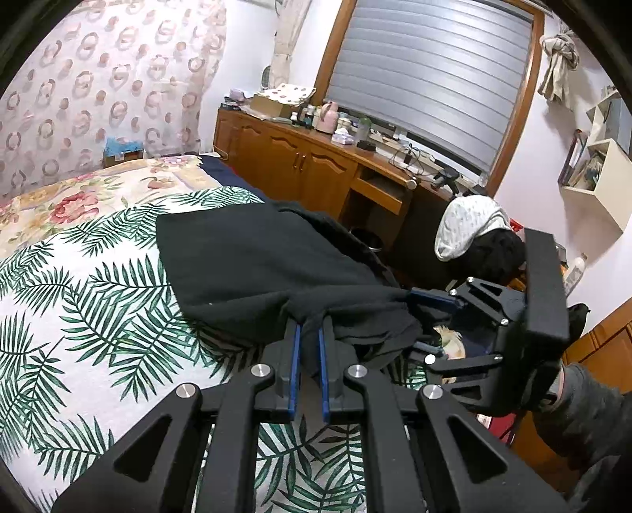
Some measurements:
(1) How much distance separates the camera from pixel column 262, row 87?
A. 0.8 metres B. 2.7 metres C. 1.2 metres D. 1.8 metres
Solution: D
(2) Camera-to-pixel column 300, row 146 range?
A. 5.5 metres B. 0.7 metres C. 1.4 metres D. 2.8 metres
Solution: C
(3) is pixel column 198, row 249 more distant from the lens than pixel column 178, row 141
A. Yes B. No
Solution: B
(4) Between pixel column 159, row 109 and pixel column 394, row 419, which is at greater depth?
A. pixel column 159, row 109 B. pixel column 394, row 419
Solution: A
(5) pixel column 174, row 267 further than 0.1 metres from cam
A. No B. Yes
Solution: B
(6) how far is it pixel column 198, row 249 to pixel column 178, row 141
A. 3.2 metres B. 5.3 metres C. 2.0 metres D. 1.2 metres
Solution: C
